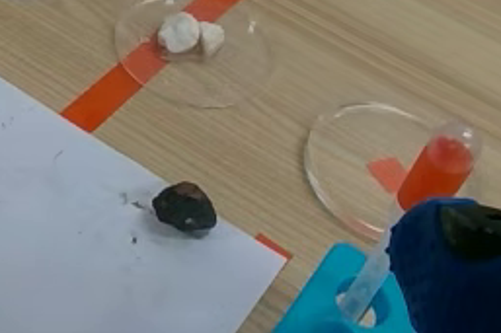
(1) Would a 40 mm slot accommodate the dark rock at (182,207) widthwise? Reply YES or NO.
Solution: YES.
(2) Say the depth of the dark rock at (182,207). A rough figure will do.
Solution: Approximately 34 cm.
